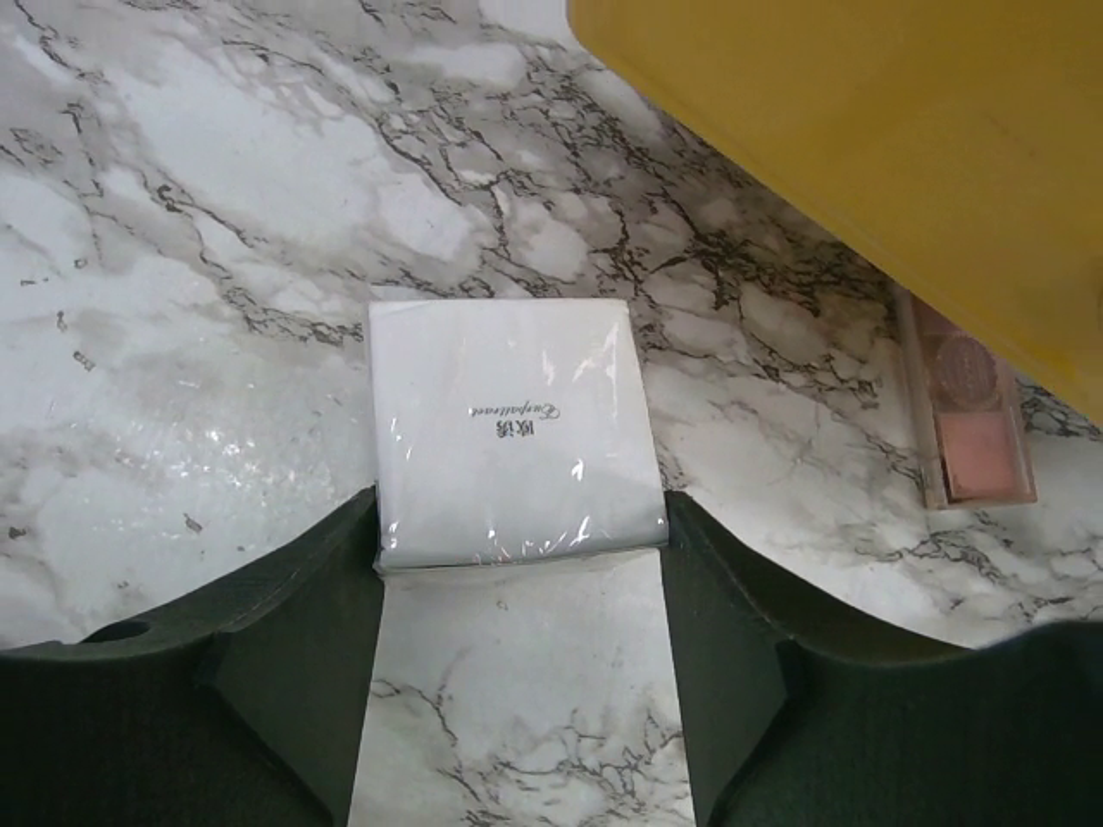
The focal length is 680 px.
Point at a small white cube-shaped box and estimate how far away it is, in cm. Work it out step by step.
Pixel: (514, 447)
Endpoints: (376, 436), (648, 422)
Size in the image = √((648 - 376)² + (436 - 422)²) = 272 px
True size ≈ 5.5 cm
Depth = focal length · true size / size in the image = 680 · 5.5 / 272 = 13.8 cm
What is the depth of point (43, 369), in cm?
18.1
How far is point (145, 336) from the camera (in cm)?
19.0
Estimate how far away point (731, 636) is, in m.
0.090
